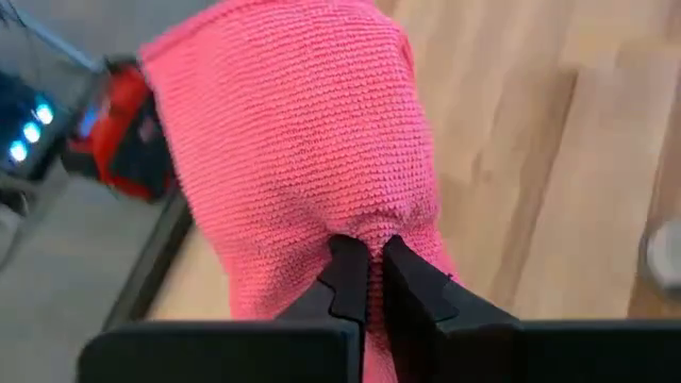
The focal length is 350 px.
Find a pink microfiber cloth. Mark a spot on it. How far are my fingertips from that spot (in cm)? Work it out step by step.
Where the fingertips would meet: pixel (375, 254), depth ≈ 11.0 cm
Pink microfiber cloth: pixel (280, 75), depth ≈ 9.6 cm
Forward = object depth - fingertip depth = 9.6 - 11.0 = -1.4 cm
Right of the fingertips ≈ -2.8 cm
Down from the fingertips ≈ -5.2 cm
Total distance = √(forward² + right² + down²) = √((-1.4)² + (-2.8)² + (-5.2)²) = 6.1 cm
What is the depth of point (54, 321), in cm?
149.1
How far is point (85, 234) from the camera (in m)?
1.637
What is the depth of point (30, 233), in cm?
177.4
